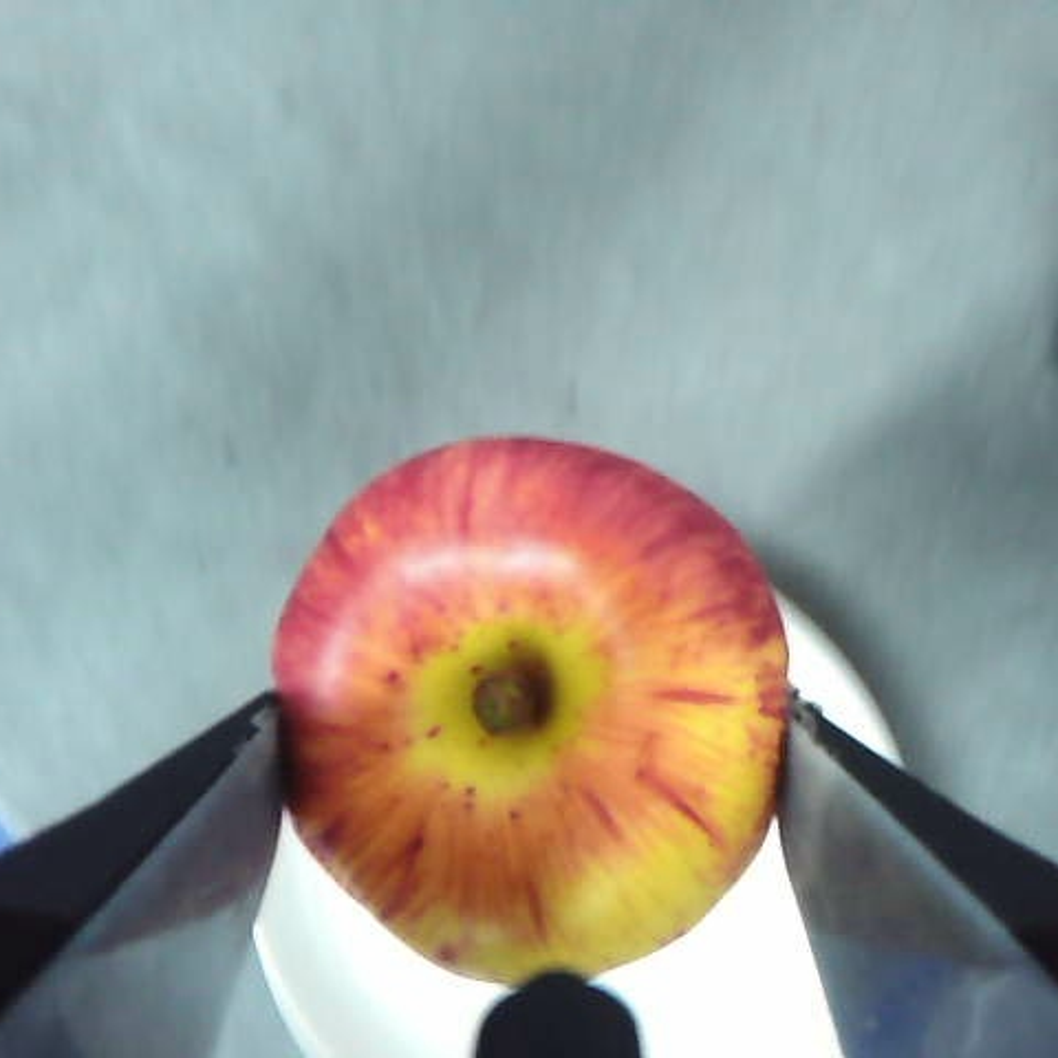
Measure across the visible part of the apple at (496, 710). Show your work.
Actual size ~ 6.1 cm
Endpoints: (287, 732), (784, 682)
Apparent size = sqrt((784 - 287)**2 + (732 - 682)**2) = 500 px
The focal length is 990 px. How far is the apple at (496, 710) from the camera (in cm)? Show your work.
Depth = focal length * actual size / apparent size = 990 * 6.1 / 500 = 12.1 cm
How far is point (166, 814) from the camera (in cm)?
9.3
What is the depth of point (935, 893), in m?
0.09
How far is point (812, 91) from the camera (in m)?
0.31
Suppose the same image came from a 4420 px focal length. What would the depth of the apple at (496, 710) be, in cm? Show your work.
Depth = focal length * actual size / apparent size = 4420 * 6.1 / 500 = 53.9 cm
